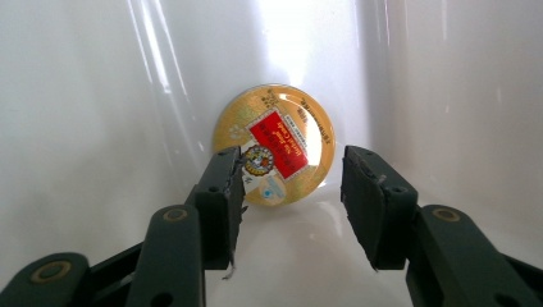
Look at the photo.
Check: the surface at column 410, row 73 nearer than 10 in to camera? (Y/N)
Y

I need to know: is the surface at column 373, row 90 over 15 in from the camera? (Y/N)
N

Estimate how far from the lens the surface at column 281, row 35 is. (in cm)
I'd say 16.9 cm.

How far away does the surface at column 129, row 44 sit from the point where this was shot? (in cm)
The surface at column 129, row 44 sits about 16.0 cm away.

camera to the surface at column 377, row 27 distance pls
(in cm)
About 17.5 cm.

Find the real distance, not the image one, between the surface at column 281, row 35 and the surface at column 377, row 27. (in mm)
Around 62 mm, point to point.

